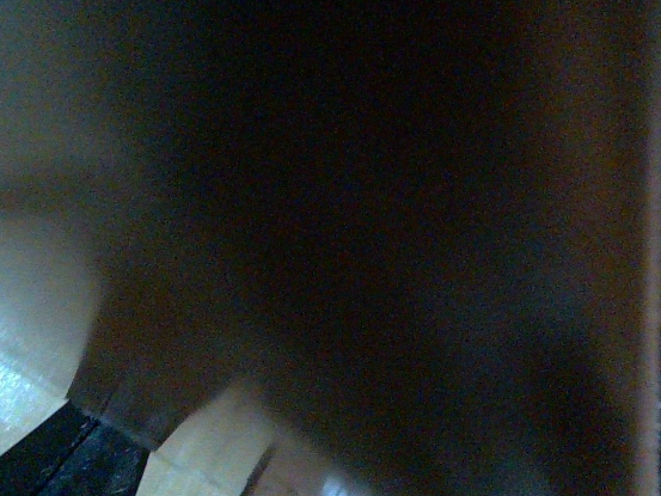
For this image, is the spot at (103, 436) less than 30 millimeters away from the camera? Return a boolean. False
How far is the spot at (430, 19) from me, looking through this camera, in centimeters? Approximately 8.3 centimeters
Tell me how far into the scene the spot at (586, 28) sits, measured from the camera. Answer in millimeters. Approximately 99 millimeters
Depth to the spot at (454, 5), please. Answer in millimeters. Approximately 84 millimeters
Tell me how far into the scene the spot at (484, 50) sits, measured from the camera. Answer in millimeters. Approximately 89 millimeters
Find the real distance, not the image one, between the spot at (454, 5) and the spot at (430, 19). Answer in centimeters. Approximately 0.5 centimeters
